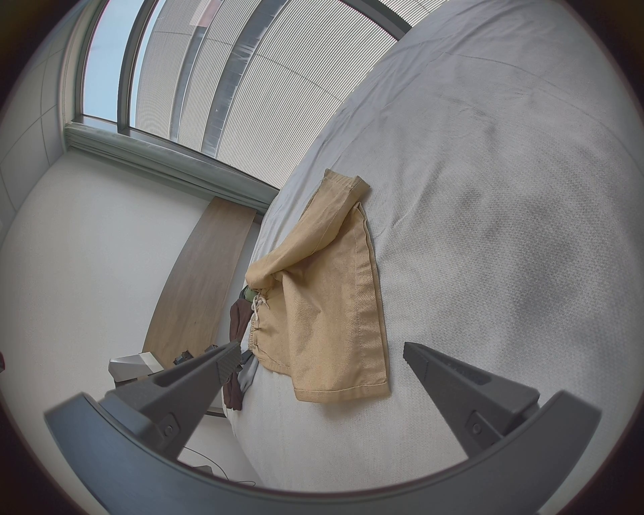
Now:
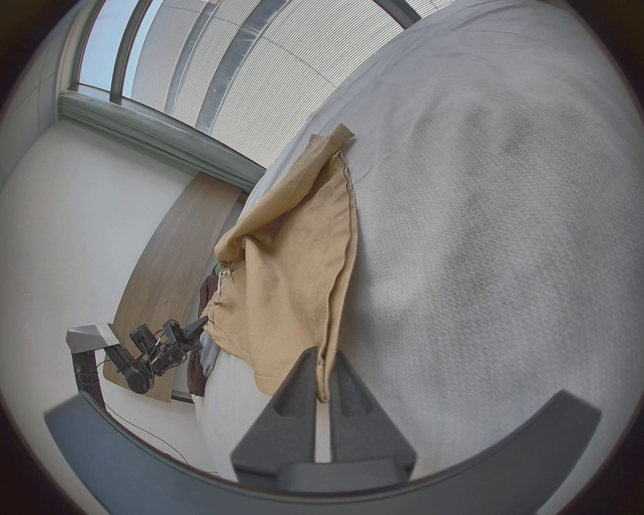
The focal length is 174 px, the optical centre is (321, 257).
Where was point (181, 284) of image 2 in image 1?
[208, 305]
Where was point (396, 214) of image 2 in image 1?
[409, 274]
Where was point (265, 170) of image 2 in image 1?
[277, 191]
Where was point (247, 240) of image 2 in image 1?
[283, 275]
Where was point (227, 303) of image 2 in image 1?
[267, 328]
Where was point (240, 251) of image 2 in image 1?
[273, 282]
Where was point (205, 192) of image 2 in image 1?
[222, 216]
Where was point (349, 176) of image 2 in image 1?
[368, 229]
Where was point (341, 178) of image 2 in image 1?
[362, 230]
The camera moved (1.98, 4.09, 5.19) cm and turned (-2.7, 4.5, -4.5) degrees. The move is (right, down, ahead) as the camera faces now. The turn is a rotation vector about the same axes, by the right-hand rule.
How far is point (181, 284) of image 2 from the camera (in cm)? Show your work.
Same point in image 1: (208, 305)
Lens distortion: too large to triangulate
Estimated depth ≈ 80.2 cm
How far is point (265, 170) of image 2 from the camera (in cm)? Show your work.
Same point in image 1: (277, 191)
Lens distortion: too large to triangulate
Estimated depth ≈ 119.3 cm
